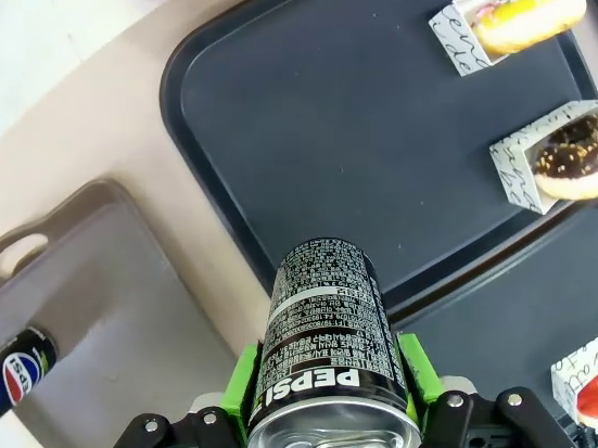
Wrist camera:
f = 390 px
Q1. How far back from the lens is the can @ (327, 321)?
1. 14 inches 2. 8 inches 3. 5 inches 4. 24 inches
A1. 3. 5 inches

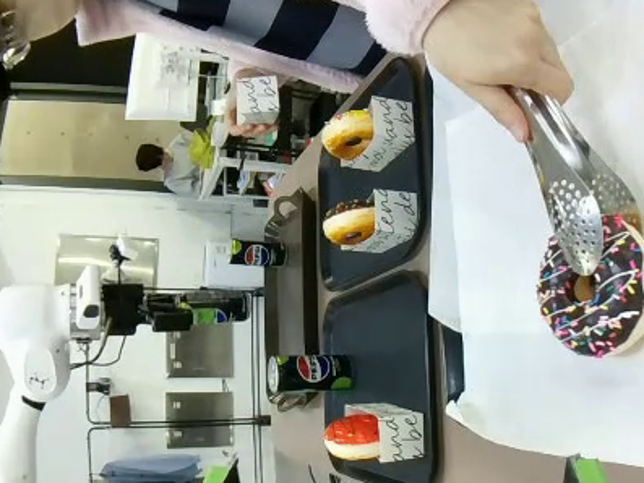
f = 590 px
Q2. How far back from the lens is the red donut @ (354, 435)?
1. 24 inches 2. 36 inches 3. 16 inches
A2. 1. 24 inches

